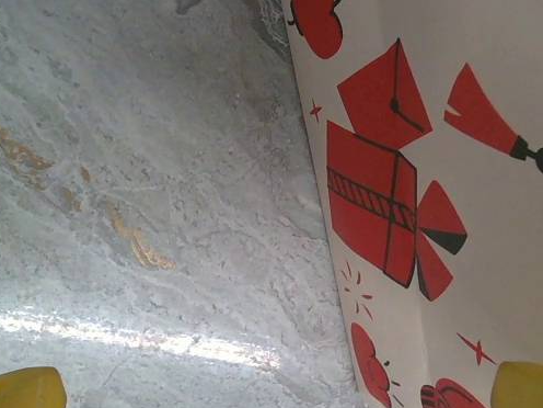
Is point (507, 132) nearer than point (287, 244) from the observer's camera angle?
Yes

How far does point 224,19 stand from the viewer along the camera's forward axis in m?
0.152

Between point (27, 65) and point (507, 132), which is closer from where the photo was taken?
point (507, 132)

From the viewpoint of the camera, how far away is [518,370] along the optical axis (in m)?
0.083

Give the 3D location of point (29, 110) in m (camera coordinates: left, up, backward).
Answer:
(0.075, 0.029, -0.134)

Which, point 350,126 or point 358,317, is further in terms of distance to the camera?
point 358,317

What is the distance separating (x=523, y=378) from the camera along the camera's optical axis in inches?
3.15

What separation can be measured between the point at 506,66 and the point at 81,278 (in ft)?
0.457

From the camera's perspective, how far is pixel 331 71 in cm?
13.7

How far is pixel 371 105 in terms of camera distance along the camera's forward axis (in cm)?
12.3

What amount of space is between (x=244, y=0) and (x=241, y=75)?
0.025 meters

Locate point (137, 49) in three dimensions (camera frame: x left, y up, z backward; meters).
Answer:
(0.044, 0.050, -0.143)

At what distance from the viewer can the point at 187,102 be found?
152 mm

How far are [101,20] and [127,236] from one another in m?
0.071

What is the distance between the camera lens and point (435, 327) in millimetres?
127

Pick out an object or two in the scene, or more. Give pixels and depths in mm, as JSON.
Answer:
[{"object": "bag", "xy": [483, 239], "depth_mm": 99}, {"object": "table", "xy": [79, 183], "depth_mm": 143}]

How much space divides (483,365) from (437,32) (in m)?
0.085

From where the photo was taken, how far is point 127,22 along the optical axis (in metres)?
0.140
